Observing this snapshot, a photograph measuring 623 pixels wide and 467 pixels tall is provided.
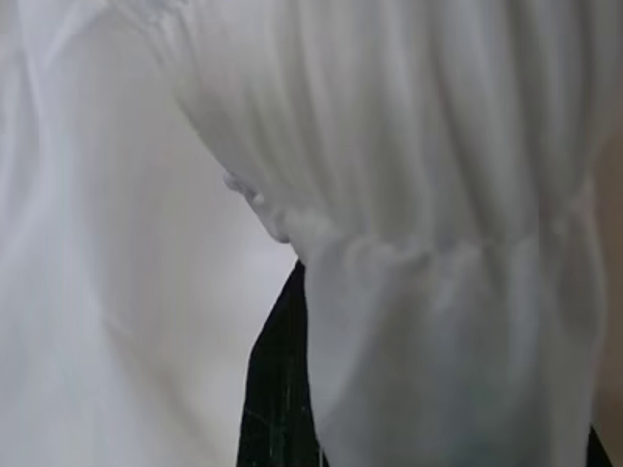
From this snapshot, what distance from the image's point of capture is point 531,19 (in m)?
0.096

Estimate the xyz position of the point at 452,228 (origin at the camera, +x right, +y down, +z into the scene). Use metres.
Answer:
(0.020, -0.001, 0.087)

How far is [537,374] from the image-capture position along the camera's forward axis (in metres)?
0.079

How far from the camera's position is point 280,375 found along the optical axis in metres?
0.075

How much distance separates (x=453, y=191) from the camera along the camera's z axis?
88 mm

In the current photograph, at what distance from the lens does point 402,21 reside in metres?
0.094

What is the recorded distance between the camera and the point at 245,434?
7.0 cm

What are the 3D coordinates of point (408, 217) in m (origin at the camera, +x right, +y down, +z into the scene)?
(0.014, -0.002, 0.088)

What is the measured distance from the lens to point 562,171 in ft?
0.312

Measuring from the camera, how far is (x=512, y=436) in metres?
0.076

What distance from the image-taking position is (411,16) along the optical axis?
0.094m
